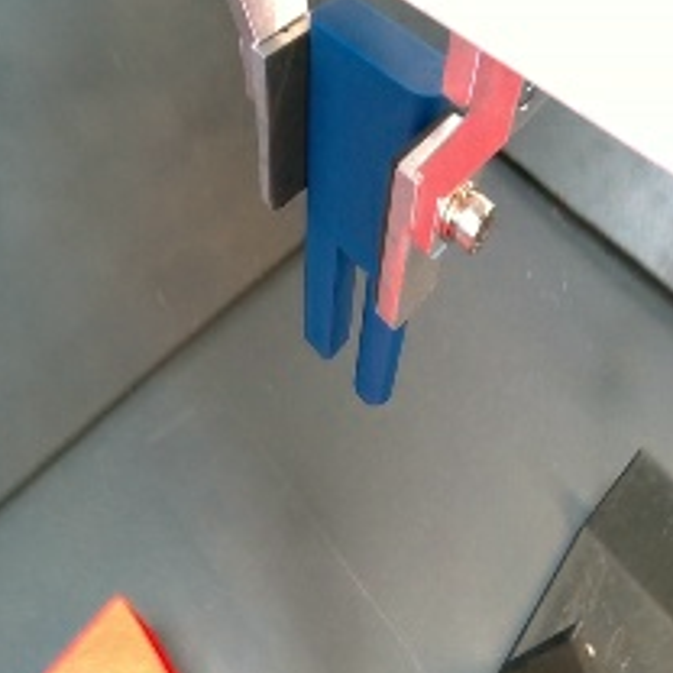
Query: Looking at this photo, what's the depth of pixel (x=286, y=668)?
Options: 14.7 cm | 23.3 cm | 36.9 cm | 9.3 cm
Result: 23.3 cm
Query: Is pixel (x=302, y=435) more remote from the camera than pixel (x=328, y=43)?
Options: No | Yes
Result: Yes
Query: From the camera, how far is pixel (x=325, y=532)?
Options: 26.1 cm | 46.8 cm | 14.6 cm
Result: 26.1 cm
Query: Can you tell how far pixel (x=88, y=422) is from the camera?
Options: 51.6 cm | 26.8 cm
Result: 26.8 cm
